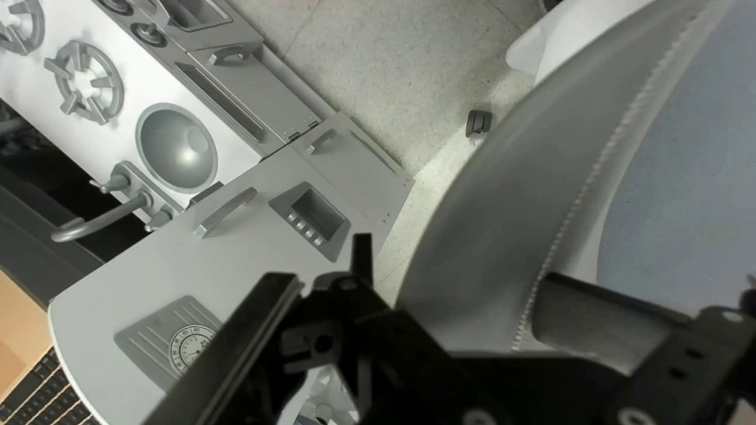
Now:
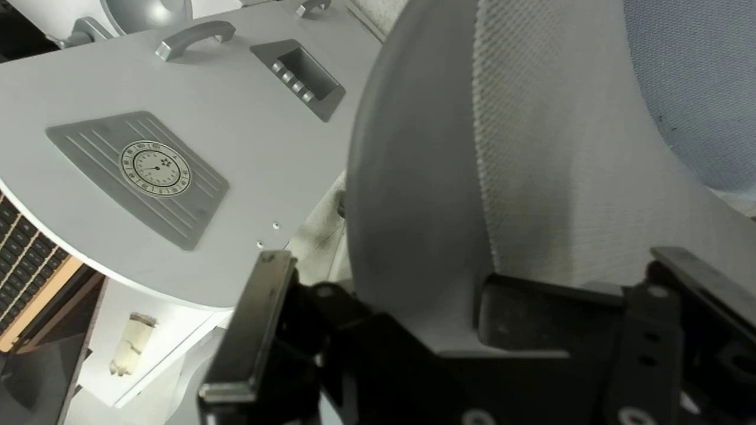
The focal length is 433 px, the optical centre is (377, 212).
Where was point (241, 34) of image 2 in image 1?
[261, 191]
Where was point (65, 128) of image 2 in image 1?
[127, 331]
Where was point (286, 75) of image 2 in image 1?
[300, 224]
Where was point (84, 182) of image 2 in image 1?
[142, 379]
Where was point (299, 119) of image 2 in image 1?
[311, 265]
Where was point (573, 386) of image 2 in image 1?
on the gripper
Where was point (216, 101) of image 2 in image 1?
[242, 267]
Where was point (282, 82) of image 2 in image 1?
[296, 231]
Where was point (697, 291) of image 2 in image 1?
on the gripper
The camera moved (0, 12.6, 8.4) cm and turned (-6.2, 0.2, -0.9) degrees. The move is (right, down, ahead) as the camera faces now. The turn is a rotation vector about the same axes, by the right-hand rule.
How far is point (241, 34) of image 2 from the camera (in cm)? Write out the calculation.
Match in image 1: (261, 191)
Lens distortion: small
Corrected for the turn = (261, 191) rotated by (6.2, -0.2, 0.9) degrees = (259, 142)
Parallax in y = 142 − 34 = 108 px
Pixels from centre = 142 − 212 = -70 px
Depth = (focal length × move down − pixels from centre × move ahead) / parallax = (433 × 12.6 − (-70) × 8.4) / 108 = (5455.8 − (-588)) / 108 = 6043.8 / 108 = 56.0 cm
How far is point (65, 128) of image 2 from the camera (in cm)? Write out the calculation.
Match in image 1: (127, 331)
Lens distortion: small
Corrected for the turn = (127, 331) rotated by (6.2, -0.2, 0.9) degrees = (129, 278)
Parallax in y = 278 − 128 = 150 px
Pixels from centre = 278 − 212 = 66 px
Depth = (focal length × move down − pixels from centre × move ahead) / parallax = (433 × 12.6 − 66 × 8.4) / 150 = (5455.8 − 554.4) / 150 = 4901.4 / 150 = 32.7 cm
